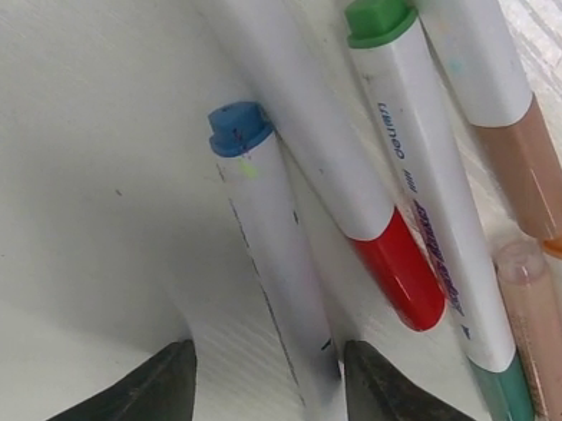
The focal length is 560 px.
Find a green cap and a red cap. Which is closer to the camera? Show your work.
Green cap: pixel (380, 15), depth ≈ 9.4 cm
Red cap: pixel (393, 258), depth ≈ 12.3 cm
Compare the depths: 9.4 < 12.3
Closer to the camera: green cap
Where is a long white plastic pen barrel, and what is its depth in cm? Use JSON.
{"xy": [390, 53], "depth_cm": 9.7}
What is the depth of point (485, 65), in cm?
10.1
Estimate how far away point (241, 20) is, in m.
0.10
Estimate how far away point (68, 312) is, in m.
0.14
